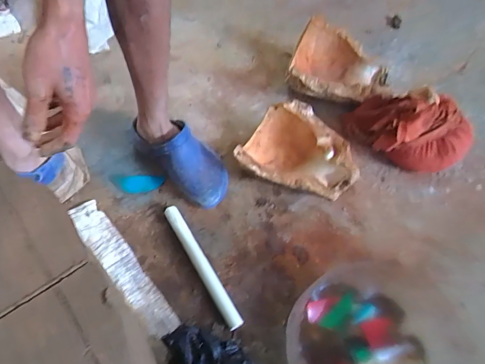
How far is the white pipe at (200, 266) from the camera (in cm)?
63.9
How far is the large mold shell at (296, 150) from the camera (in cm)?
69.2
